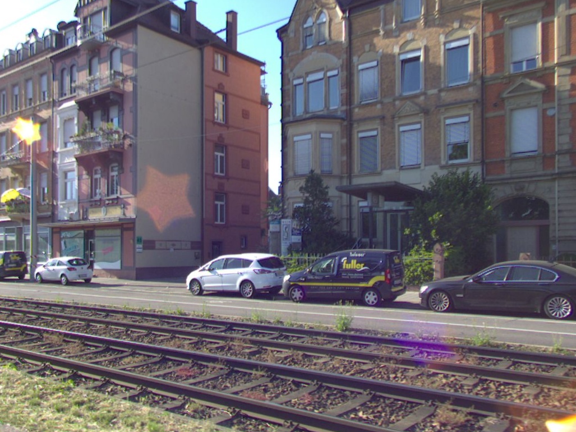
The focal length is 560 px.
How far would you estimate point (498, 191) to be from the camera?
26.9m

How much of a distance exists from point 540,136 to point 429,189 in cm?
515

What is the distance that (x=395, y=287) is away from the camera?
1861 cm

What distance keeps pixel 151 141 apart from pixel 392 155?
14.2 m

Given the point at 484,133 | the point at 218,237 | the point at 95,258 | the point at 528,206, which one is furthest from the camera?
the point at 218,237

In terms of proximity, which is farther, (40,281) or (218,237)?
(218,237)

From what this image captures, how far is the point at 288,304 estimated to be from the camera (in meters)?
20.3

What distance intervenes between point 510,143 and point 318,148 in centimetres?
936

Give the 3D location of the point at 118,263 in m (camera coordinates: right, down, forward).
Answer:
(-10.34, 2.82, 33.08)

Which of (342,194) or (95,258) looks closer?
(342,194)

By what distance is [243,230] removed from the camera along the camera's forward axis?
1573 inches

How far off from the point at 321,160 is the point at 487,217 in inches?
397

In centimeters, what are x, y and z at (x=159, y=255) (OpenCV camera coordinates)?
(-791, 234, 3372)

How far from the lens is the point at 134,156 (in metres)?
32.7

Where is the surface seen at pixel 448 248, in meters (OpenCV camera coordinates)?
(6.30, 1.27, 23.19)

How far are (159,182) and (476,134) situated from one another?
17.9 m

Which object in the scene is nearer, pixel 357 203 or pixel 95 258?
pixel 357 203

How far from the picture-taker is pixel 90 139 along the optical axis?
33.3 meters

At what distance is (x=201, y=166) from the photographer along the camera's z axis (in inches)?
1452

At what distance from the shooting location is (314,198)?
27457mm

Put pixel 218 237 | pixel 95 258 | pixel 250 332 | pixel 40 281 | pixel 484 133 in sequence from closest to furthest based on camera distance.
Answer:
pixel 250 332 < pixel 484 133 < pixel 40 281 < pixel 95 258 < pixel 218 237

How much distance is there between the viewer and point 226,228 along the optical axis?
126 feet

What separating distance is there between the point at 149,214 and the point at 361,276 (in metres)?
18.1
